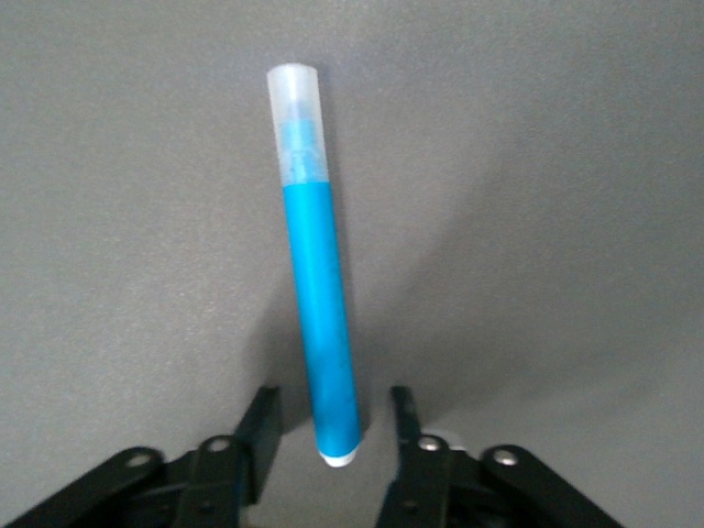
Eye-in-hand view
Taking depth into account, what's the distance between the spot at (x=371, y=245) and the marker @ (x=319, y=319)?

Approximately 3.1 cm

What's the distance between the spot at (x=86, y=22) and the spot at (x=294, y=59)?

Approximately 6.6 cm

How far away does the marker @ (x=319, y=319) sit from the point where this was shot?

Approximately 13.7 cm

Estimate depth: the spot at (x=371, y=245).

Approximately 14.6 cm

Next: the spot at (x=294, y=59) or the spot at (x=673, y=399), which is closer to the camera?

The spot at (x=294, y=59)

